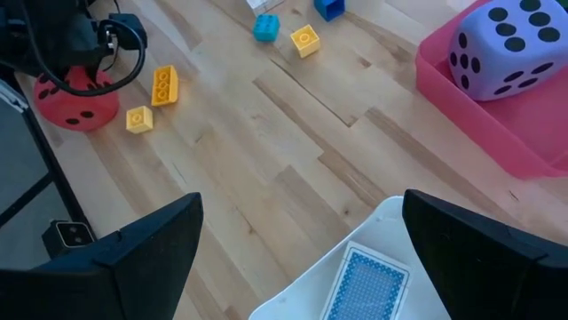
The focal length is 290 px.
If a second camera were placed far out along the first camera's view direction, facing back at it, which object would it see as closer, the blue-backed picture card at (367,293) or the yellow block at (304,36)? the yellow block
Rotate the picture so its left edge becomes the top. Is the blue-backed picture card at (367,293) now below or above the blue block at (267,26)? below
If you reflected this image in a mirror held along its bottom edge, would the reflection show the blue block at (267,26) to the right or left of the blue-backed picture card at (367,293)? left
